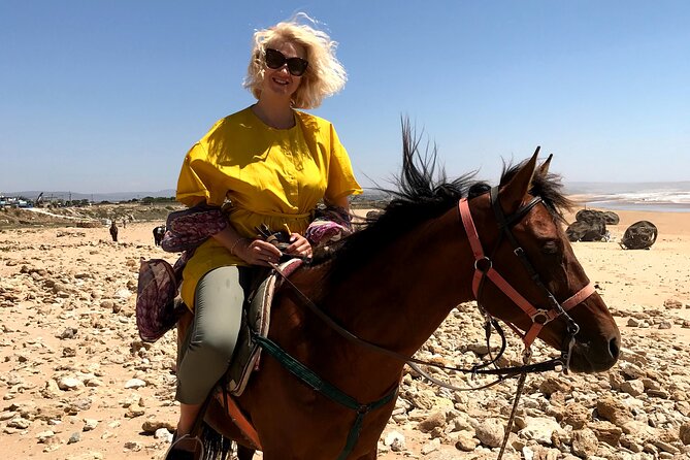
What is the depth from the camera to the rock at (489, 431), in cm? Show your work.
Edges: (490, 418), (490, 448)
True size parallel to the image plane ≈ 26.1 cm
Apparent size = 448 - 418 = 30 px
Focal length ≈ 500 px
Distance = focal length × true size / apparent size = 500 × 26.1 / 30 = 435.0 cm
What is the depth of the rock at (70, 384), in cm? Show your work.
Edges: (57, 384), (82, 382)
True size parallel to the image plane ≈ 27.3 cm
Apparent size = √((82 - 57)² + (384 - 382)²) = 25 px
Distance = focal length × true size / apparent size = 500 × 27.3 / 25 = 546.0 cm
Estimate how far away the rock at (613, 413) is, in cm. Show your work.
Edges: (596, 403), (631, 418)
True size parallel to the image plane ≈ 35.0 cm
Apparent size = √((631 - 596)² + (418 - 403)²) = 38 px
Distance = focal length × true size / apparent size = 500 × 35.0 / 38 = 460.5 cm
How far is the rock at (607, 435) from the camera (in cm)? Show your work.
Edges: (588, 426), (620, 438)
True size parallel to the image plane ≈ 29.6 cm
Apparent size = √((620 - 588)² + (438 - 426)²) = 34 px
Distance = focal length × true size / apparent size = 500 × 29.6 / 34 = 435.3 cm
